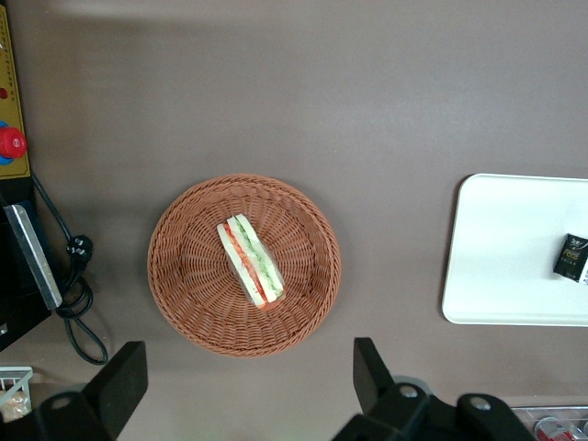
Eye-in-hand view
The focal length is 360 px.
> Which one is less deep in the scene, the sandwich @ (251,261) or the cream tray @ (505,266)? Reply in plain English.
In the comparison between the sandwich @ (251,261) and the cream tray @ (505,266), the closer to the camera is the sandwich.
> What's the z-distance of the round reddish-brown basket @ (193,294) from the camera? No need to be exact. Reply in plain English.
From the viewpoint of this photo, the round reddish-brown basket @ (193,294) is 591 millimeters away.
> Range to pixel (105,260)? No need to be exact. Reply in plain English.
The picture puts pixel (105,260) at a depth of 584 millimeters.
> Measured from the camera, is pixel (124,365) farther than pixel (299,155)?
No.
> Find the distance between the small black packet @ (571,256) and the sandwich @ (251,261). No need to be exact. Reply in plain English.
Taking depth into account, the small black packet @ (571,256) and the sandwich @ (251,261) are 539 millimeters apart.
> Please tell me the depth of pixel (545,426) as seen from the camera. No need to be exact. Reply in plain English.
Pixel (545,426) appears at a camera distance of 680 millimeters.
